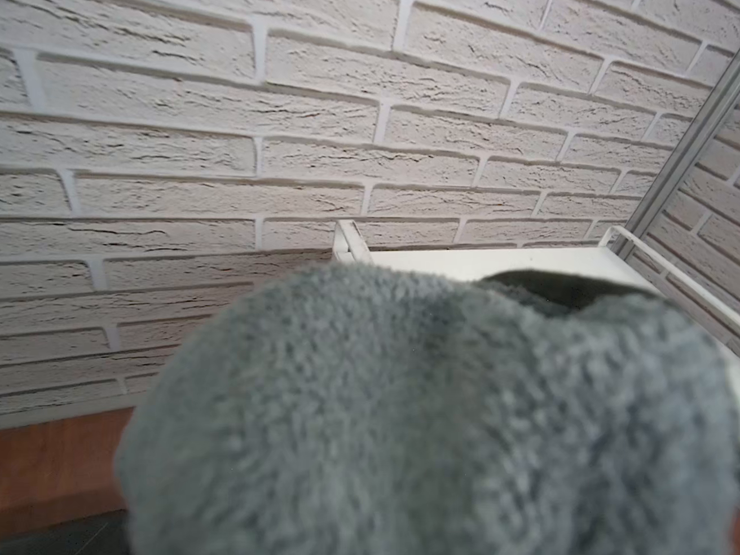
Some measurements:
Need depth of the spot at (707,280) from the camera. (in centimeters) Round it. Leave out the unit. 63
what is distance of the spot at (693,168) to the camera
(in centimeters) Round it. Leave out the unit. 65
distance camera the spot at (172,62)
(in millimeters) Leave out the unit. 366
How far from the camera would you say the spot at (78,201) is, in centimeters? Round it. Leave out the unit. 41
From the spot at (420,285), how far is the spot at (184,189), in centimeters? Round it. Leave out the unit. 43
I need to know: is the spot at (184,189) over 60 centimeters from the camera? No
